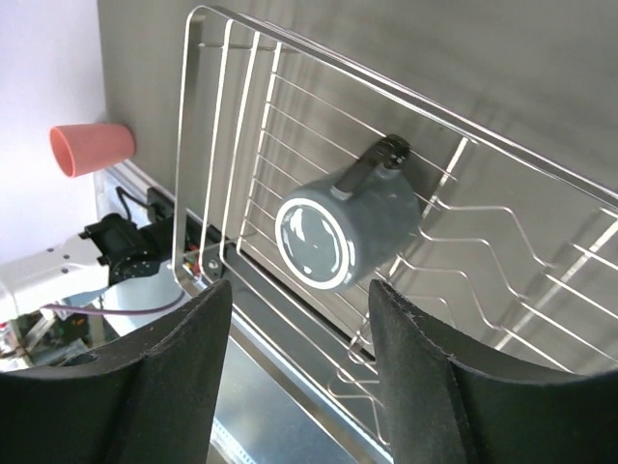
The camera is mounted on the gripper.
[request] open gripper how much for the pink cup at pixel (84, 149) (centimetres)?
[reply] about 7.0cm
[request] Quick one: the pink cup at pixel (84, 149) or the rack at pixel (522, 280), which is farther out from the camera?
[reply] the pink cup
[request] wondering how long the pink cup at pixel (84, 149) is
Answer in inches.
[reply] about 4.7in
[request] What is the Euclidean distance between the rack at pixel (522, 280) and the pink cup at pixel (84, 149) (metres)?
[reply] about 0.597m
